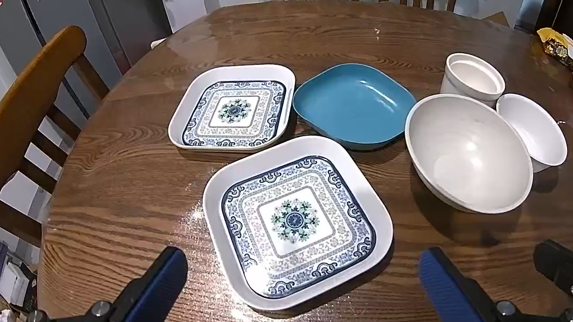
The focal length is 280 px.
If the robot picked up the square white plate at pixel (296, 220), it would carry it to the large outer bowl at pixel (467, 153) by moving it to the right in the frame.
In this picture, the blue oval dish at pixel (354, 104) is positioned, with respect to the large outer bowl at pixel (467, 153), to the left.
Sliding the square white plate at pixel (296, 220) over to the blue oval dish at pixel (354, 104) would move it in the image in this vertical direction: up.
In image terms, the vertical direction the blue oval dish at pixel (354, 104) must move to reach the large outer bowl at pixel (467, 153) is down.
